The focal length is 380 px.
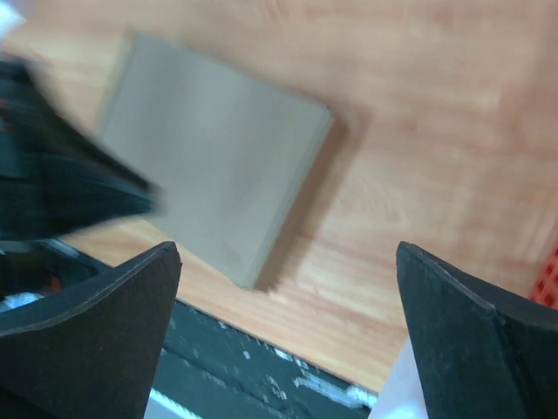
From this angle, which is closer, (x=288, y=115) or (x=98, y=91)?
(x=288, y=115)

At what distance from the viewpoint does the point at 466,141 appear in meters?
0.336

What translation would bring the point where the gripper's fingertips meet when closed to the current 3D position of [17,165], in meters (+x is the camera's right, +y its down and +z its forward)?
(-0.146, -0.042, 0.064)

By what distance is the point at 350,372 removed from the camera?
37.5cm

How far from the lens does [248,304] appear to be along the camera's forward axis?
42.5 cm

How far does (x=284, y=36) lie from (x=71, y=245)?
414mm

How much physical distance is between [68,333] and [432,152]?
339 mm

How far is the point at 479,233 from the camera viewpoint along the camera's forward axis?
330mm

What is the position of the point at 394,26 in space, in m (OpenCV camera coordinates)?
(0.114, -0.181, 0.364)

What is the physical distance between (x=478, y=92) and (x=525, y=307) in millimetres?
310

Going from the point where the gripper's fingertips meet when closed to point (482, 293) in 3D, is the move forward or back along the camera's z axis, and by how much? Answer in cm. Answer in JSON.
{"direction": "back", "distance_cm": 5.9}

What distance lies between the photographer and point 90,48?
0.537 meters

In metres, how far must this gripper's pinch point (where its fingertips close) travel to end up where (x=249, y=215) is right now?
0.210

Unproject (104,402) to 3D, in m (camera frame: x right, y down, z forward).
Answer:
(-0.042, 0.047, 0.091)

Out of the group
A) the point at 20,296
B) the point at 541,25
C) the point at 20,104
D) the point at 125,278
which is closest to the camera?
the point at 125,278

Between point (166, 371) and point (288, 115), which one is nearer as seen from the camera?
point (288, 115)

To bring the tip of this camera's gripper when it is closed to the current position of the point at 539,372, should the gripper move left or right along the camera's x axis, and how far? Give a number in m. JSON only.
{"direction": "right", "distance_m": 0.047}

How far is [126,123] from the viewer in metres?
0.429

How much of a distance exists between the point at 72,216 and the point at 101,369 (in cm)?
19.5

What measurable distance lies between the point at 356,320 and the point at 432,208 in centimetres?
13.4

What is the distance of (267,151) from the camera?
1.155 feet

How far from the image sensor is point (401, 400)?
0.690ft

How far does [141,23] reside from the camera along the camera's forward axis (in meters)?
0.499

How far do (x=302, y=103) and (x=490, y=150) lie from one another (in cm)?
17.3

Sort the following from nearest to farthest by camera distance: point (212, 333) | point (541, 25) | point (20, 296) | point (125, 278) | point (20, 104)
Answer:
point (125, 278) → point (20, 104) → point (541, 25) → point (212, 333) → point (20, 296)

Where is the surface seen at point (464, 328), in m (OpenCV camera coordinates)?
(0.045, 0.029, 0.089)

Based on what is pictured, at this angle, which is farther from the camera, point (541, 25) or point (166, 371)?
point (166, 371)
